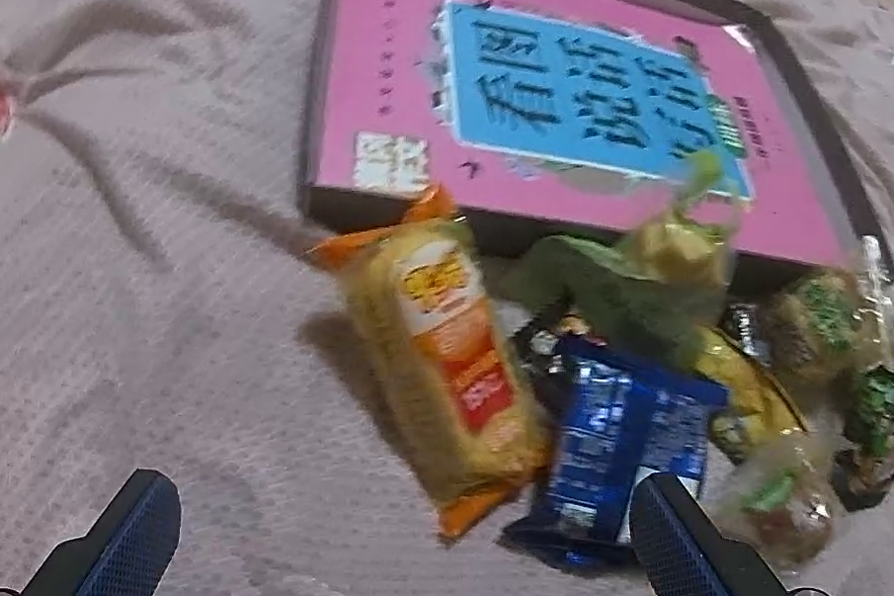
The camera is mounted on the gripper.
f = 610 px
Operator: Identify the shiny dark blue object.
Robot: It is a sealed packet with a shiny dark blue wrapper.
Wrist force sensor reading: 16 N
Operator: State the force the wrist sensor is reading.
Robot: The wrist force sensor reads 16 N.
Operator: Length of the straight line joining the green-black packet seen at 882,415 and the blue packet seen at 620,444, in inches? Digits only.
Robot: 5.1
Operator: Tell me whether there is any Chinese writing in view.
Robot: Yes, there are large Chinese characters in view.
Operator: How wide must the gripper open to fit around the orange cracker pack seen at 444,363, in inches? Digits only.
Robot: 1.7
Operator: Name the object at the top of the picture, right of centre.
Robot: A pink and blue book or box
